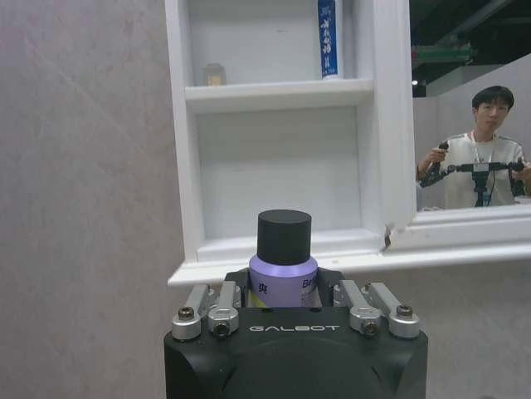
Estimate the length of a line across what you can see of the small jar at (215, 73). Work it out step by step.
Actual size: about 2.9 cm
Endpoints: (204, 75), (224, 73)
Apparent size = sqrt((224 - 204)^2 + (75 - 73)^2) = 20 px
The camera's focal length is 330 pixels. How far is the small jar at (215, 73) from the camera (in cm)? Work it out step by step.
Depth = focal length * actual size / apparent size = 330 * 2.9 / 20 = 47.9 cm
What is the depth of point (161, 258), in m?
0.541
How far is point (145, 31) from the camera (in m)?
0.515
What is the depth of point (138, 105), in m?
0.526
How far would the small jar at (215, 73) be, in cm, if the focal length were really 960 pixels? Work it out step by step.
Depth = focal length * actual size / apparent size = 960 * 2.9 / 20 = 139.2 cm
